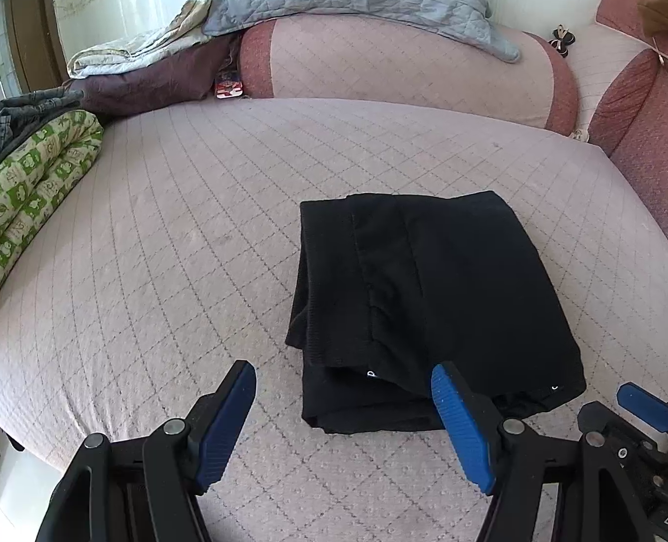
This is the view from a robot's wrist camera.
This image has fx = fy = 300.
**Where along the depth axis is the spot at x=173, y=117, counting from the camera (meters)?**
about 0.518 m

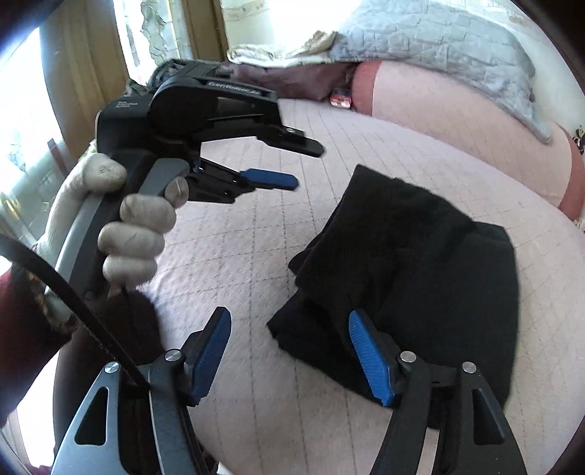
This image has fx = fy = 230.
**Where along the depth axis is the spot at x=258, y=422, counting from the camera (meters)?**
about 0.127 m

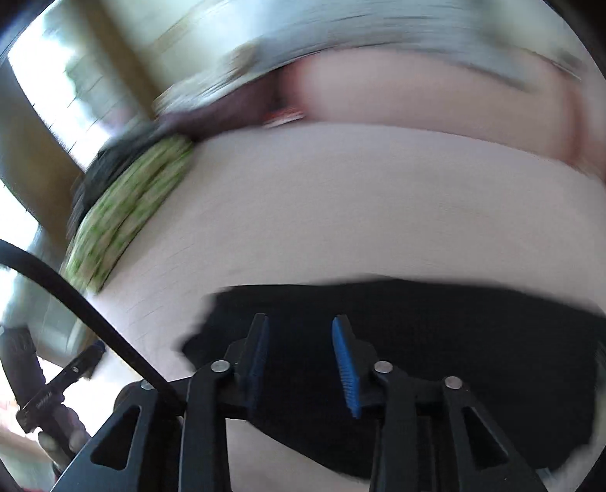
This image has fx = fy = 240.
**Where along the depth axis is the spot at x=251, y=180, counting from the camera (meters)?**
about 0.501 m

